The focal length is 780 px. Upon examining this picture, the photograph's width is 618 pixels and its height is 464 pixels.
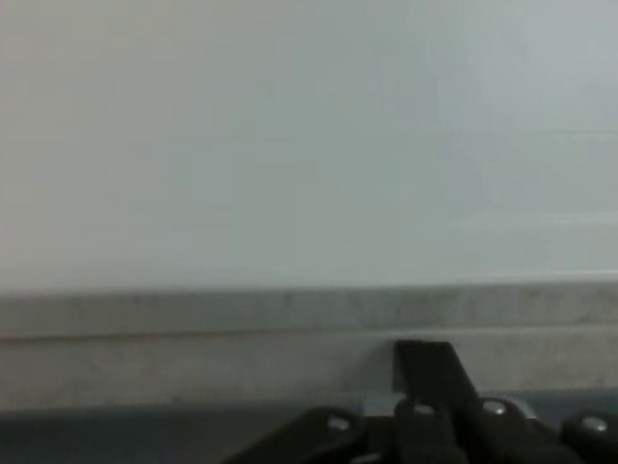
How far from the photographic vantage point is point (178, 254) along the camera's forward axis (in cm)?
17.6

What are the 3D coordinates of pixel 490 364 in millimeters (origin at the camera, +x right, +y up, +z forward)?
(42, -31, 185)

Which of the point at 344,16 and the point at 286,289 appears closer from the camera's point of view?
the point at 286,289

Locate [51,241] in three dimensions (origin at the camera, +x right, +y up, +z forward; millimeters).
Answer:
(-58, -2, 178)

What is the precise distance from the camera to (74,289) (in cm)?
16.8

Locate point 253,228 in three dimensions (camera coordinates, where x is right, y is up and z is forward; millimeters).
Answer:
(-13, 1, 183)

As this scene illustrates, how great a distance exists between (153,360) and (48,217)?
4.2 centimetres

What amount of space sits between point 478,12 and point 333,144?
0.074 metres

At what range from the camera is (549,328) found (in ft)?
0.593

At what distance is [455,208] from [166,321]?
7.3cm

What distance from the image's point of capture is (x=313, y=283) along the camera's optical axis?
0.562 feet

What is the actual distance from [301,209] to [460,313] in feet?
0.145

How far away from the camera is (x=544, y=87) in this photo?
0.221 m

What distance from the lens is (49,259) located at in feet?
0.571

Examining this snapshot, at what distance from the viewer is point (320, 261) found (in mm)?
176

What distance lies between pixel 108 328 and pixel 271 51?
0.321 ft

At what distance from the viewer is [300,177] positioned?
19.5cm

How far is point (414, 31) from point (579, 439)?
0.139 metres

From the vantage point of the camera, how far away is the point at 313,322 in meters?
0.175
